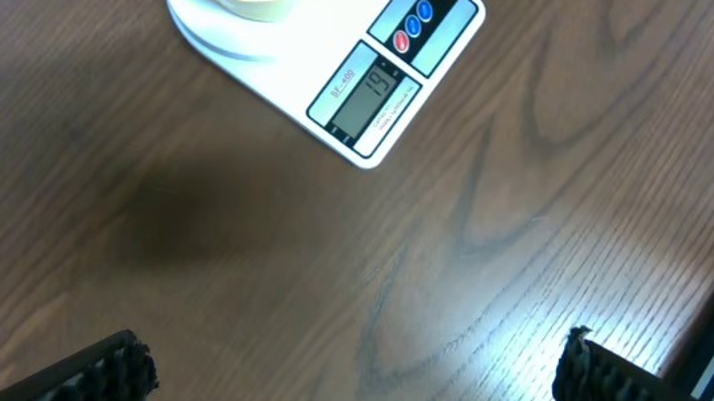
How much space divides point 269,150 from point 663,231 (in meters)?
0.29

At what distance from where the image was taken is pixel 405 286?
30.6 cm

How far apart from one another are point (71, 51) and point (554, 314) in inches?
16.11

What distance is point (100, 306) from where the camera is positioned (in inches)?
12.07

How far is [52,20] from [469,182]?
34.3 cm

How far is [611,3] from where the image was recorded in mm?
333

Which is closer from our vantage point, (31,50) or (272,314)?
(272,314)

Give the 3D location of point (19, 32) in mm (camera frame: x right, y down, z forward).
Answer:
(-262, -130, 336)

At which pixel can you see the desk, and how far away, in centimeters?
(325, 263), 30.9 centimeters

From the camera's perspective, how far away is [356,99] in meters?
0.30

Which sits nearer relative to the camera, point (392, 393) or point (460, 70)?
point (392, 393)

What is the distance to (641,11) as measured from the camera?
331 millimetres

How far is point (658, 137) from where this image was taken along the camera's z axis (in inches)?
12.54

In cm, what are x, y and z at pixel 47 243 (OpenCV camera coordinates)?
(-22.6, 3.2, 31.4)

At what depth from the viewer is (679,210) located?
0.31 meters

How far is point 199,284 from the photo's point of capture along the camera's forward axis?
0.31m

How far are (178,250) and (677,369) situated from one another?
14.21 inches
